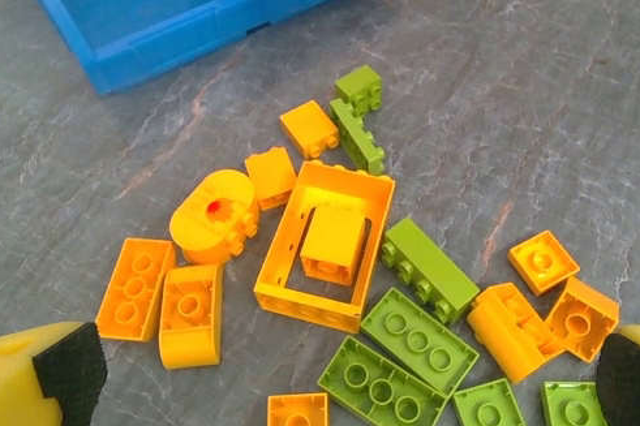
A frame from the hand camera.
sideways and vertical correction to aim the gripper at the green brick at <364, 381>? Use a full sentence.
Aligning the claw with the green brick at <364, 381> in the gripper's own frame takes 0.008 metres right and 0.158 metres down.
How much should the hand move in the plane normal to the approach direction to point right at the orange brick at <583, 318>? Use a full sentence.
The in-plane displacement from the gripper axis to the orange brick at <583, 318> amounts to 0.138 metres right and 0.145 metres down.
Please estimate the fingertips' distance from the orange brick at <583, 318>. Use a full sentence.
The gap from the gripper tips to the orange brick at <583, 318> is around 0.258 metres.
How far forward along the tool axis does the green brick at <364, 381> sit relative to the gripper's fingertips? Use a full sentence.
Ignoring sideways offset, the green brick at <364, 381> is ahead of the fingertips along the tool axis by 0.128 metres.
